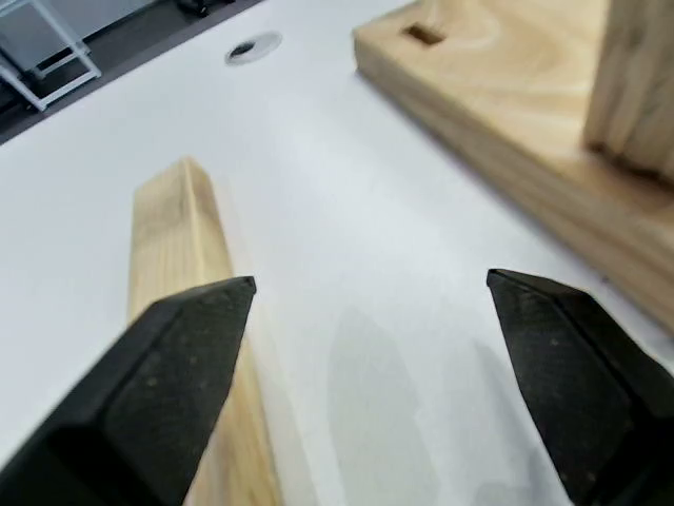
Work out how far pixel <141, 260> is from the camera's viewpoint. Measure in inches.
6.4

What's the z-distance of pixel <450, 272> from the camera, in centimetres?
13.9

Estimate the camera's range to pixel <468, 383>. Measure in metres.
0.117

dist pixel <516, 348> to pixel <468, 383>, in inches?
1.6

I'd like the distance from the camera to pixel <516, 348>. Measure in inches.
3.2

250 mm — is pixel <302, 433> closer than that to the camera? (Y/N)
Y

